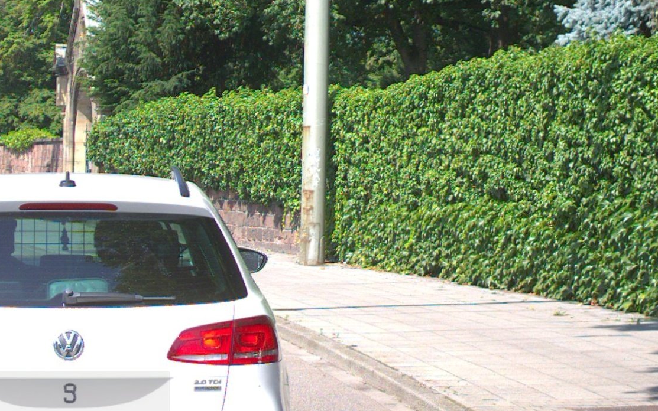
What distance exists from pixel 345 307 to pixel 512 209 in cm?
444

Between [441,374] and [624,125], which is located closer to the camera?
[441,374]

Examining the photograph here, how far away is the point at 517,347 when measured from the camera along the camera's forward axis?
14.3 metres

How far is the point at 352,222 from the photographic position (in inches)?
1058

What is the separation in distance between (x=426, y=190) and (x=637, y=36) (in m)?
6.50

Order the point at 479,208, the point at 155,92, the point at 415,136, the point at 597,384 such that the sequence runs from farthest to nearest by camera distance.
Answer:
the point at 155,92 > the point at 415,136 > the point at 479,208 > the point at 597,384

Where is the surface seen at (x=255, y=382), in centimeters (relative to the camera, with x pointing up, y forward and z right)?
(-61, 698, -25)

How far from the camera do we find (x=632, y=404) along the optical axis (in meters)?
11.4

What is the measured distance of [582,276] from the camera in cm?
2008

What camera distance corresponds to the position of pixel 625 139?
719 inches

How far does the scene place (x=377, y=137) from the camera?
84.1 feet

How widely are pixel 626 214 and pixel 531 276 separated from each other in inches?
88.9

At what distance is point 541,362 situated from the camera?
45.3 feet

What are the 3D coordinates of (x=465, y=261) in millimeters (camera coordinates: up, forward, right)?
(-621, 22730, 1523)

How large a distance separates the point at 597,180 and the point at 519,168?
4.66ft

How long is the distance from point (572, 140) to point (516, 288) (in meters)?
1.72

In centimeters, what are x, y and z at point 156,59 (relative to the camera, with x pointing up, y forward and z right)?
(300, 4187, -357)

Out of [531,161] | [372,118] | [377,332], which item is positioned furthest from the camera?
[372,118]

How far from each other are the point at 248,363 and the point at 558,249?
44.7 ft

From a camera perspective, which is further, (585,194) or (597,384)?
(585,194)

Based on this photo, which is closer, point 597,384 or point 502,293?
point 597,384

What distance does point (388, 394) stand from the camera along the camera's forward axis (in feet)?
40.5

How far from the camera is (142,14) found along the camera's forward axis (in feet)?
136
